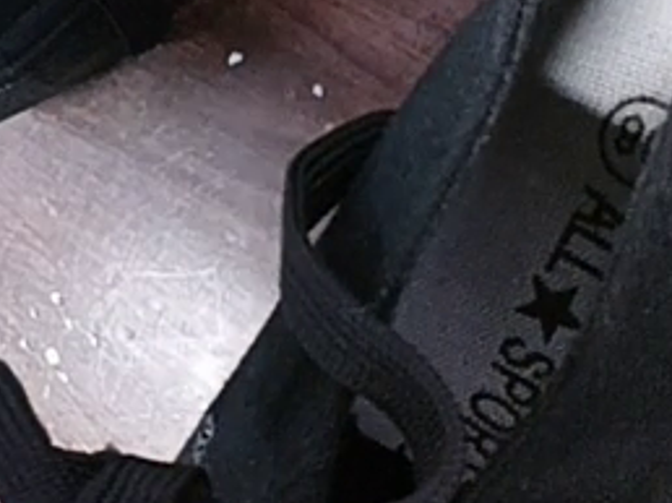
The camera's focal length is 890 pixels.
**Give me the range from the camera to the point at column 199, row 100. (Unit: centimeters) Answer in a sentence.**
The distance between the camera and the point at column 199, row 100 comes out to 18.7 cm.

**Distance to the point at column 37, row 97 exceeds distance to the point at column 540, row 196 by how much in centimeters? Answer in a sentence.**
How much farther the point at column 37, row 97 is than the point at column 540, row 196 from the camera: 6.4 cm.

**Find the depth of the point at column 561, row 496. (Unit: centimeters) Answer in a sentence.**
The range from the camera to the point at column 561, row 496 is 11.7 cm.

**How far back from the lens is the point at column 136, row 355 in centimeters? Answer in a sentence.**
From the lens, the point at column 136, row 355 is about 20.1 cm away.

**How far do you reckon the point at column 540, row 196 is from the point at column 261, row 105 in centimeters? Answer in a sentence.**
The distance of the point at column 540, row 196 from the point at column 261, row 105 is about 7.4 cm.

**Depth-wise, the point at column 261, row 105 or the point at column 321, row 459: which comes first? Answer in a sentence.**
Between the point at column 261, row 105 and the point at column 321, row 459, the one more in the foreground is the point at column 321, row 459.

